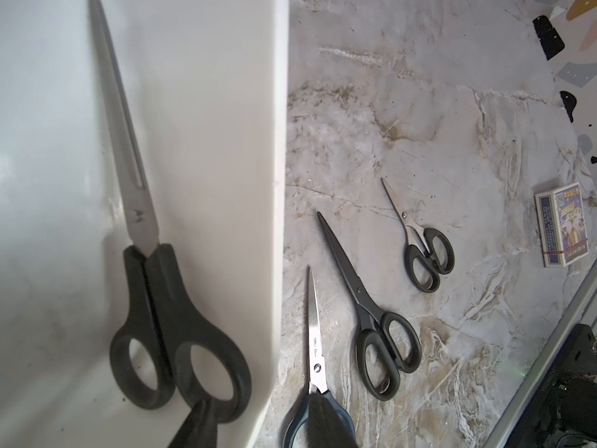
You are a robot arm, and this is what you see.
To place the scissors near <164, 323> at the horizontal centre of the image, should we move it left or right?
Right.
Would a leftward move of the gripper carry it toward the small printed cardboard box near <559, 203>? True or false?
False.
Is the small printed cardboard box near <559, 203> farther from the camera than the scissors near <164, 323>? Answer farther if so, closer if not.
Farther.
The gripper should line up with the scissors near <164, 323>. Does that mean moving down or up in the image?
Up.
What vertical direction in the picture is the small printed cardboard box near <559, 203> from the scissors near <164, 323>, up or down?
Up.
